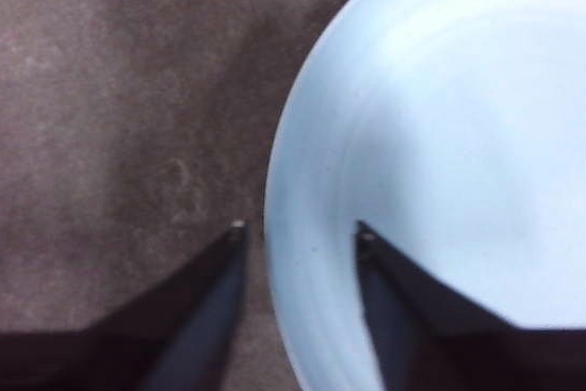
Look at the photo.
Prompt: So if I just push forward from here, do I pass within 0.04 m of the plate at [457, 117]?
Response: no

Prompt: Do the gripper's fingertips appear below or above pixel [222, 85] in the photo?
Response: below

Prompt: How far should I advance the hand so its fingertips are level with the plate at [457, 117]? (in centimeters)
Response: 5.7

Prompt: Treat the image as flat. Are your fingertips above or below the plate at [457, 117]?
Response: below

